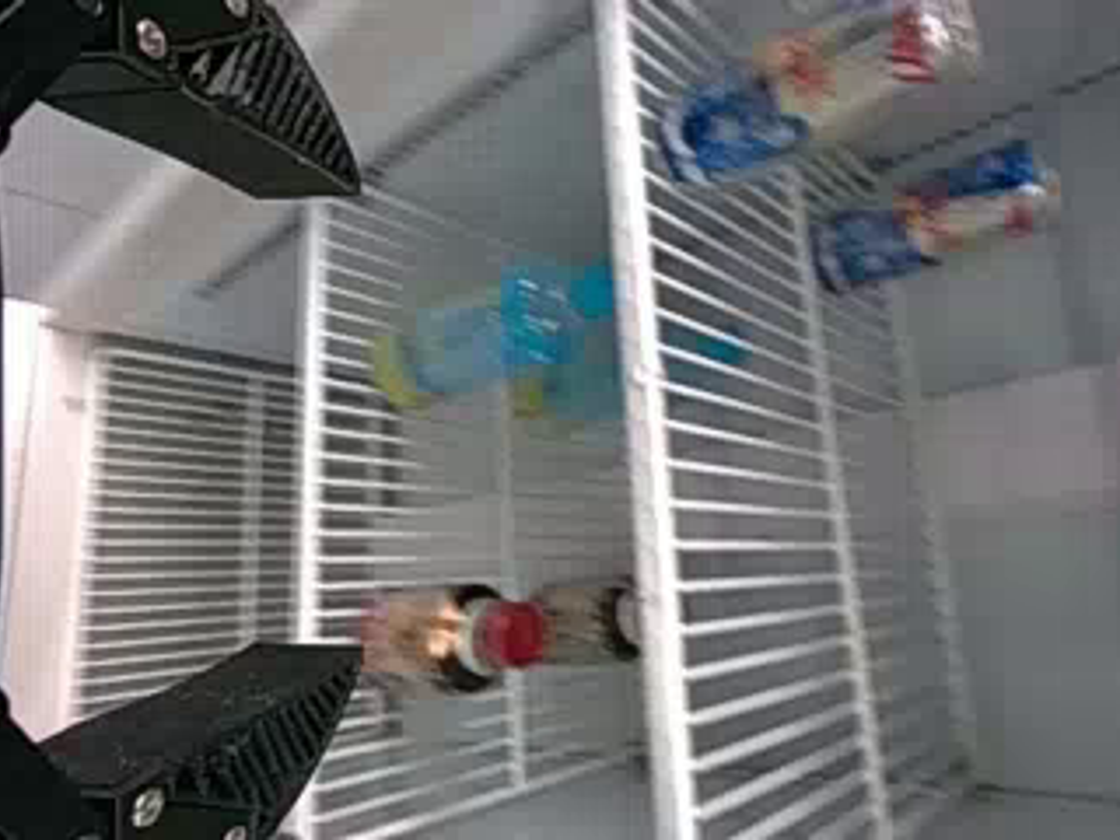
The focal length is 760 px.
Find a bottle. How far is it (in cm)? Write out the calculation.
Pixel: (442, 638)
Endpoints: (455, 589), (455, 691)
Span in pixels = 691 − 589 = 102 px
True span ≈ 5.8 cm
Distance = focal length × true span ÷ span in pixels = 760 × 5.8 ÷ 102 = 43.2 cm
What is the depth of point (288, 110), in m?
0.144
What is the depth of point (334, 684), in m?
0.151
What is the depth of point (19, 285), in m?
0.734
